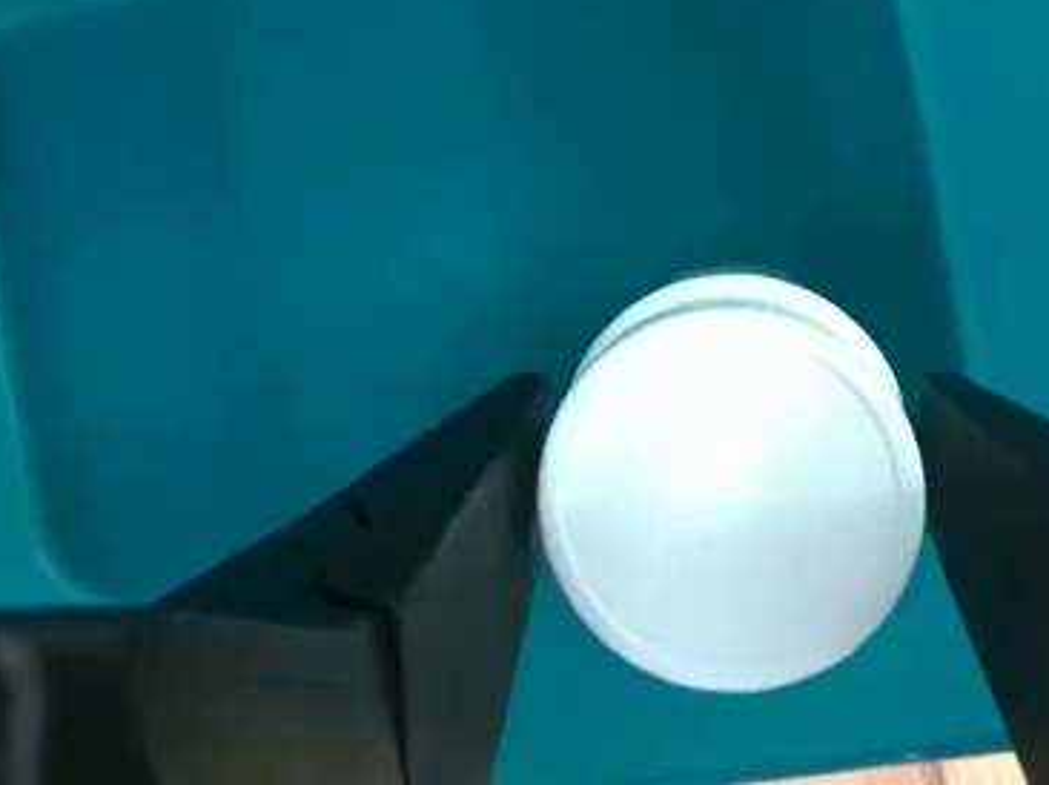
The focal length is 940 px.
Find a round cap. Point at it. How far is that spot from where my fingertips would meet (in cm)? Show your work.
Where the fingertips would meet: at (757, 420), depth ≈ 10.9 cm
Round cap: at (732, 494), depth ≈ 8.9 cm
Forward = object depth − fingertip depth = 8.9 − 10.9 = -2.0 cm
Right of the fingertips ≈ -0.4 cm
Down from the fingertips ≈ 0.4 cm
Straight-line distance = √(forward² + right² + down²) = √((-2.0)² + (-0.4)² + 0.4²) = 2.1 cm
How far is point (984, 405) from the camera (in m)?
0.09
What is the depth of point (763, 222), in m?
0.16
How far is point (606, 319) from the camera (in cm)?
16.4
